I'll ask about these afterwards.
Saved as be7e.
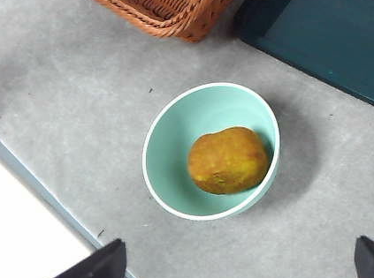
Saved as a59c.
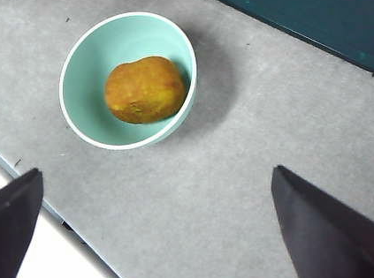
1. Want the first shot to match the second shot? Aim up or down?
Down.
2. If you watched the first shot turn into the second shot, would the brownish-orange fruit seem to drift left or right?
Left.
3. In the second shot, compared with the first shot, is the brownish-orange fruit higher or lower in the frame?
Higher.
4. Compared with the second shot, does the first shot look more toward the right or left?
Left.
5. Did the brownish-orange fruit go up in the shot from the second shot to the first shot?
No.
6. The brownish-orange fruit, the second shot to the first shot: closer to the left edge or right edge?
Right edge.
